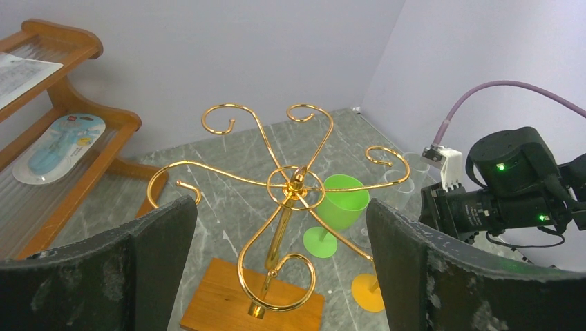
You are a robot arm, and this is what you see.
Input: which one closer to camera, the surface at (374, 315) or the surface at (27, 182)? Tell me briefly.
Output: the surface at (27, 182)
Input: Tell me which of the surface at (57, 225) and the surface at (494, 258) is more distant from the lens. Tell me briefly.
Output: Farther: the surface at (57, 225)
Input: Point to a rack.
Output: (290, 186)
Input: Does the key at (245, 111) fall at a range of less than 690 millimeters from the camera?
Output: I can't find the key in this picture.
